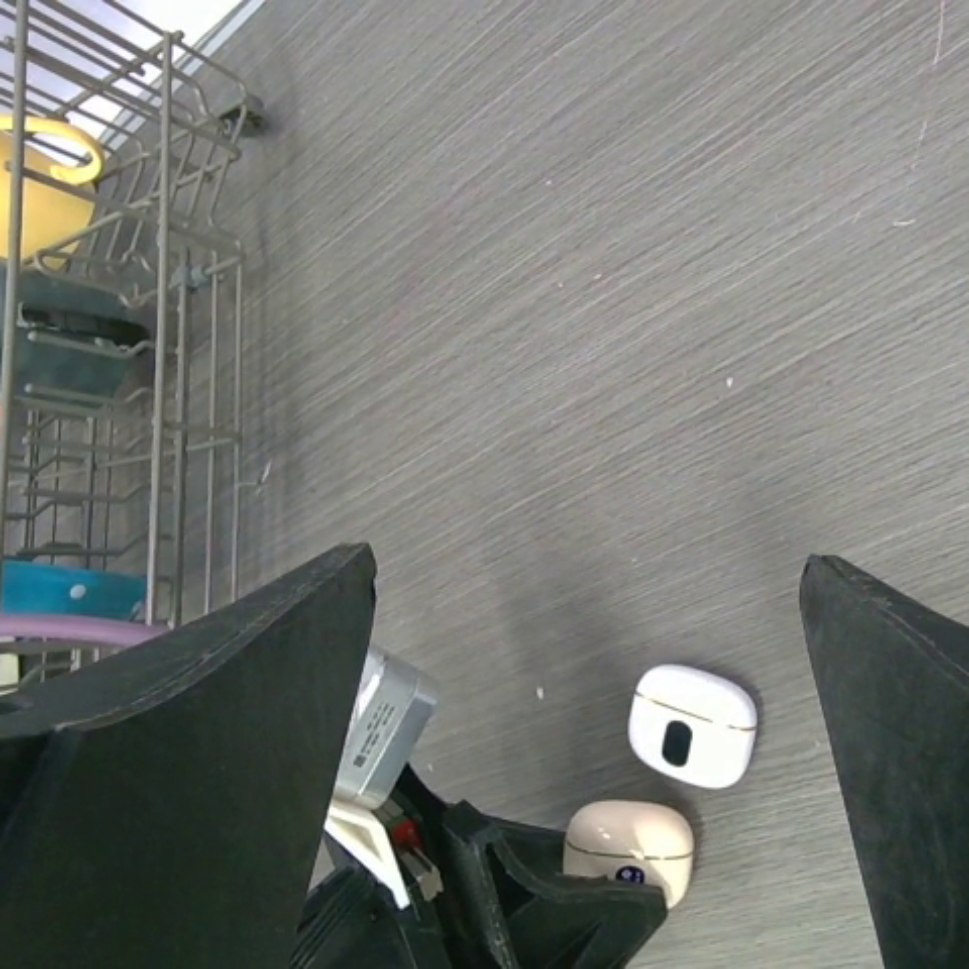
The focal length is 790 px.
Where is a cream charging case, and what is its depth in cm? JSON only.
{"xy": [691, 727], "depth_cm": 31.8}
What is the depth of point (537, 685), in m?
0.38
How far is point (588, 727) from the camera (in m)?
0.37
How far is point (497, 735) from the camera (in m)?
0.39
